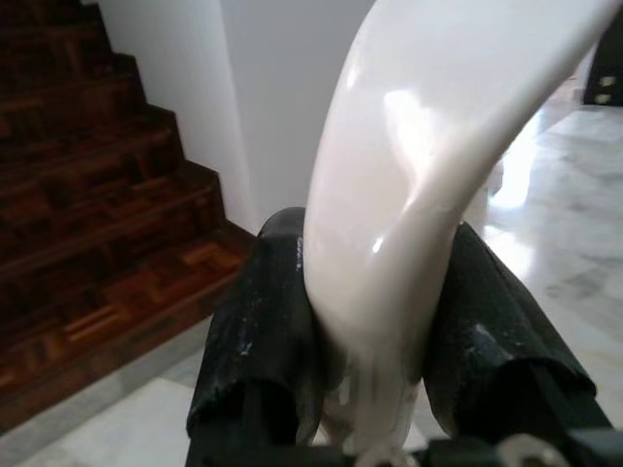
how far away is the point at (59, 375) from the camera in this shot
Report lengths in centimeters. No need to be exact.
about 85 cm

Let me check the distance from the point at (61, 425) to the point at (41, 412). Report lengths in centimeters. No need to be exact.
about 6 cm

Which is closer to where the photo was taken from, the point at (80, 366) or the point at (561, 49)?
the point at (561, 49)

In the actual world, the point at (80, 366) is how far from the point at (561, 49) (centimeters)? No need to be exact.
about 103 cm

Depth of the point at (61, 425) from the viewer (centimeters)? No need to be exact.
about 88 cm

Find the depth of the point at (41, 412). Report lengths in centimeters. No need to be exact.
about 85 cm

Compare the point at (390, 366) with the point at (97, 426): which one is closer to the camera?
the point at (390, 366)

